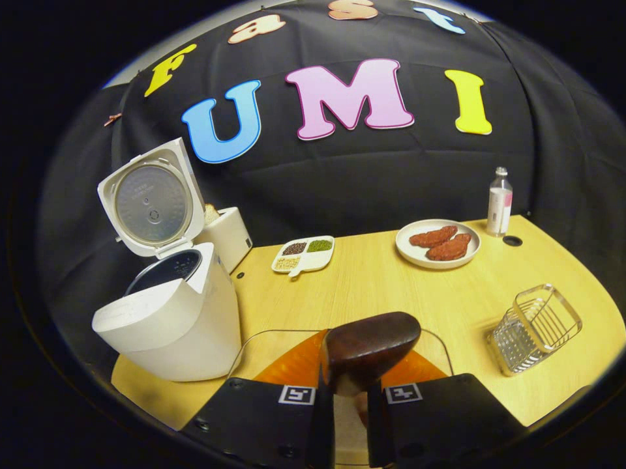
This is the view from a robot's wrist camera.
Prompt: Along the viewing direction, how far away is point <257, 302> (m)? Tell me briefly.
Response: Close to 0.412 m.

Prompt: How far are point <246, 217> and point <474, 241> from each other (m)? Tell me briefly.
Response: Just about 0.698 m.

Prompt: please estimate depth for point <246, 217>
Report lengths in m. Answer in a sentence.
Response: The depth is 0.718 m.

Prompt: I want to know how far point <391, 210> is from the camera. Report lengths in m. Tell me briefly.
Response: 0.637 m, roughly.

Prompt: Point <291, 327> to point <391, 210>, how far (m)? Answer in a sentence.
Response: The distance is about 0.508 m.

